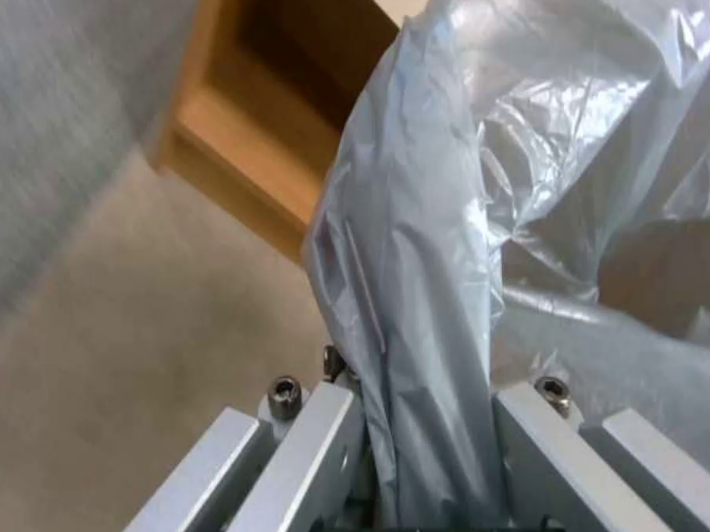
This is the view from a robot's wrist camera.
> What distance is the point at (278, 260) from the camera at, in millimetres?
518 mm
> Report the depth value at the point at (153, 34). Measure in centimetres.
54.7 cm
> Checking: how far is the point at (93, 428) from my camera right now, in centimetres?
31.6 cm
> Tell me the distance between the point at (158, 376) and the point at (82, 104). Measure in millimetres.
255 mm
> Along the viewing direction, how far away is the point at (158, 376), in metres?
0.367 m
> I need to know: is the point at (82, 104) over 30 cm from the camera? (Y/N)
Y
